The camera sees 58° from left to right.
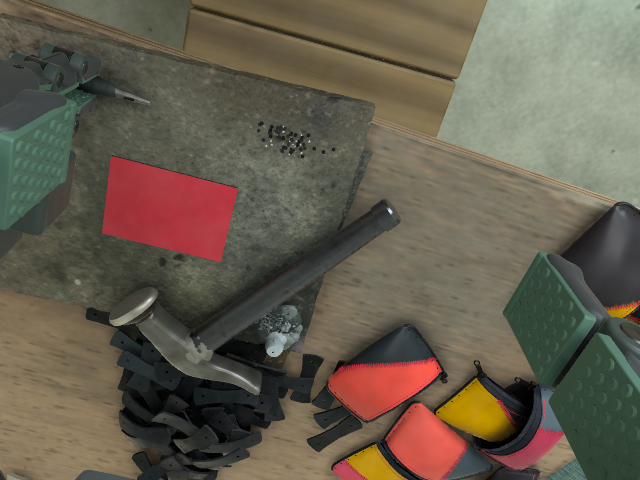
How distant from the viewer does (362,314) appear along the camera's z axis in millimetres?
544

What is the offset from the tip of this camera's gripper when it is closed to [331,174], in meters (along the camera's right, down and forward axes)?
(0.012, -0.044, 0.282)

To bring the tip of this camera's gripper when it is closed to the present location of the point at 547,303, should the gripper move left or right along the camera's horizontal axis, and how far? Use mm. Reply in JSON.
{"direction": "right", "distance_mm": 67}

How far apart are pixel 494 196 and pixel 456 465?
0.30m

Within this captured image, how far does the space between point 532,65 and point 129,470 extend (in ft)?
3.17

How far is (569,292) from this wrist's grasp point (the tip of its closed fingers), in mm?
75

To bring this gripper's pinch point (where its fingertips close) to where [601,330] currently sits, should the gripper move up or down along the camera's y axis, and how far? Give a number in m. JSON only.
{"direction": "down", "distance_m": 0.030}

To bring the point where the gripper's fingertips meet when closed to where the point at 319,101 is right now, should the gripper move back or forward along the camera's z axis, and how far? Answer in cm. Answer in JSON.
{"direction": "forward", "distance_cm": 25.6}

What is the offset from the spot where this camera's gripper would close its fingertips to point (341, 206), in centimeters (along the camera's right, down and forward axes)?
(2.1, -2.0, 29.5)

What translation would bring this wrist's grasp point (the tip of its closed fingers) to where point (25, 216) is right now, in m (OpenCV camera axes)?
(-0.126, -0.003, 0.084)

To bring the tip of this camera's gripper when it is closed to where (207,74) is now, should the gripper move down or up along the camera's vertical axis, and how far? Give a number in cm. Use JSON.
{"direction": "up", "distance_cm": 11.3}

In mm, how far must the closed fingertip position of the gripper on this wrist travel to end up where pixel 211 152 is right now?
293

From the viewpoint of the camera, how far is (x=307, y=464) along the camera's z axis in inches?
25.15

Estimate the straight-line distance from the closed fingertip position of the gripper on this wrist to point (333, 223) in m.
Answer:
0.30

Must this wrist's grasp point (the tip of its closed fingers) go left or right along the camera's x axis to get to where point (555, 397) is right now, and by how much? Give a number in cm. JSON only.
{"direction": "right", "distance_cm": 6.4}

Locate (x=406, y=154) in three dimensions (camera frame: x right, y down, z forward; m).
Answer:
(0.071, -0.070, 0.470)

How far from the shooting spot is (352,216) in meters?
0.50

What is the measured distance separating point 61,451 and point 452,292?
0.46 m

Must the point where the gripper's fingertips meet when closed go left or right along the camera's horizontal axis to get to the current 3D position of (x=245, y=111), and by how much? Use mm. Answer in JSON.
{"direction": "left", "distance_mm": 52}

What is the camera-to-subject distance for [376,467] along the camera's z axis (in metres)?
0.62
